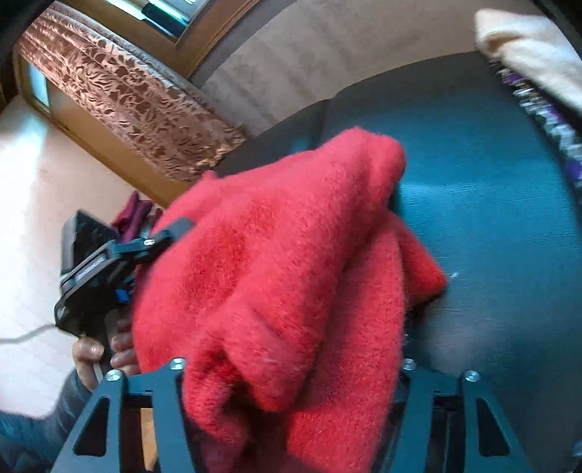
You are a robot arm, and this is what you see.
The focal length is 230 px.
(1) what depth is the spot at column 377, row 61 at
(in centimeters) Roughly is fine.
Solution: Roughly 42 centimeters.
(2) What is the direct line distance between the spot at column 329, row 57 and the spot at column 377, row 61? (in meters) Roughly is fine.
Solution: Estimated: 0.12 meters.
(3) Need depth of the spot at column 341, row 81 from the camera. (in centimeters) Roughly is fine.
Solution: Close to 52 centimeters.
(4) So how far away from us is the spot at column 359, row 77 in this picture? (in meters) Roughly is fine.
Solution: The camera is 0.48 meters from the spot at column 359, row 77.
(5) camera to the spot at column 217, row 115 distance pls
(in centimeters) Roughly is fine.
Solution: Roughly 63 centimeters.
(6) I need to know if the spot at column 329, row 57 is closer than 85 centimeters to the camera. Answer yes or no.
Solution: yes
